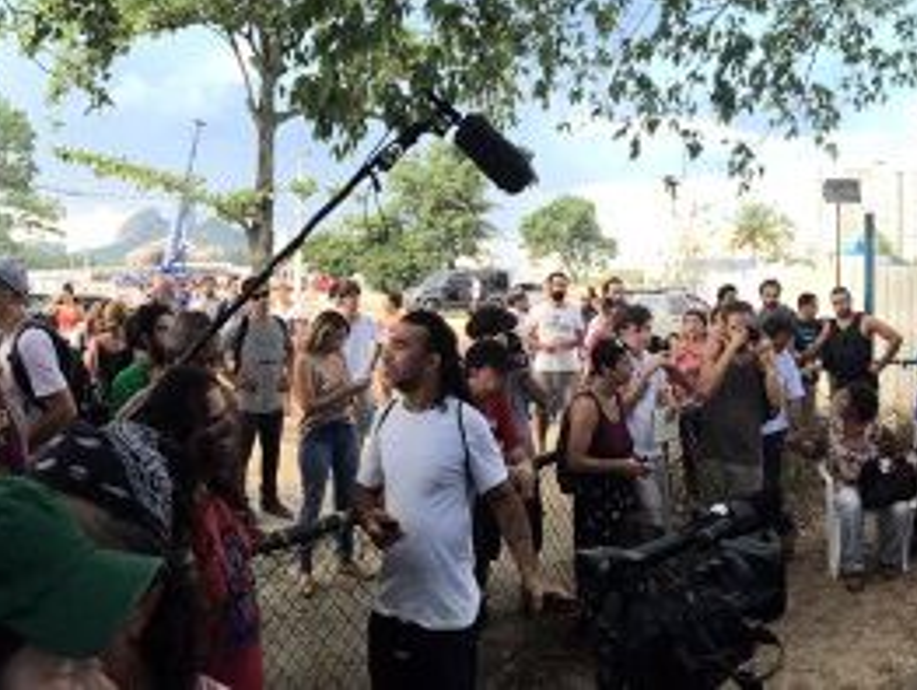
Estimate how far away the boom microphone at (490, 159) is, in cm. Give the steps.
Opposite edges: (460, 118), (530, 187)
Real size across the line of sight ~ 23.7 cm
Size in pixels = sqrt((530 - 460)**2 + (187 - 118)**2) = 98 px
Focal length ~ 1600 px
Distance = focal length * real size / size in pixels = 1600 * 23.7 / 98 = 386.9 cm
